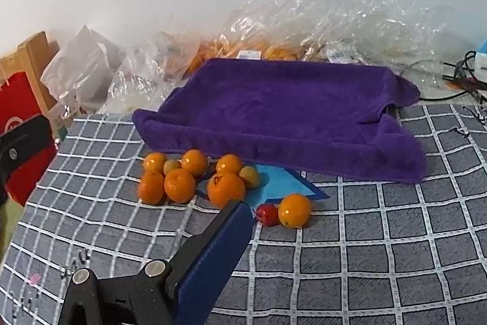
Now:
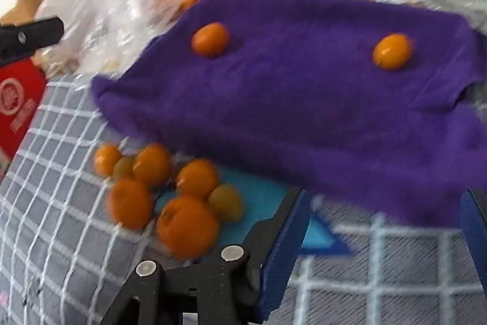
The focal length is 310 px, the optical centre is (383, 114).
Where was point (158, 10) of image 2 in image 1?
[171, 69]
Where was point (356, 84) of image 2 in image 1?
[321, 113]
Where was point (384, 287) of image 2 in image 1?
[347, 210]
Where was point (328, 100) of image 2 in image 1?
[305, 123]
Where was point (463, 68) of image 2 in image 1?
[384, 97]
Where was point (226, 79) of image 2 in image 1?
[235, 115]
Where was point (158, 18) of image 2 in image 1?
[172, 75]
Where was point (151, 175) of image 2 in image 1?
[194, 168]
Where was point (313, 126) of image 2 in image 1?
[298, 137]
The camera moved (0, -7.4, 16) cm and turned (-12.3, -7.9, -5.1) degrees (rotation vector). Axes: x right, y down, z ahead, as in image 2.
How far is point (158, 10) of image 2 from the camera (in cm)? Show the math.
Same point in image 1: (171, 69)
Lens distortion: too large to triangulate
Depth ≈ 32.2 cm
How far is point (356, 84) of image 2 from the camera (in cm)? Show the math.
Same point in image 1: (321, 113)
Lens distortion: small
With the camera's turn undone = (321, 113) rotated by (12.3, 7.9, 5.1) degrees = (367, 42)
Shift in y = 42 - 84 = -42 px
Pixels from centre = 42 - 114 = -72 px
Depth = (focal length × move down - pixels from centre × move ahead) / shift = (310 × (-7.4) - (-72) × 16) / (-42) = (-2294 - (-1152)) / (-42) = -1142 / (-42) = 27.2 cm
